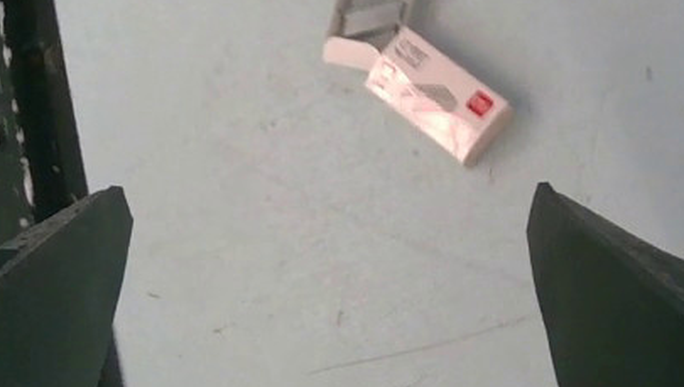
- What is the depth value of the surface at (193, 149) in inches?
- 13.6 in from the camera.
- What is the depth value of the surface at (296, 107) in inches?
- 12.9 in from the camera.
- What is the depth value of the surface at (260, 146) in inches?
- 13.1 in from the camera.
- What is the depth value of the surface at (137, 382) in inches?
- 13.7 in from the camera.
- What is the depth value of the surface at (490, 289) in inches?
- 11.4 in from the camera.
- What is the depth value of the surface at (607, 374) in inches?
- 4.3 in from the camera.
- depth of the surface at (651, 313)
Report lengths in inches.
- I'd estimate 3.7 in.
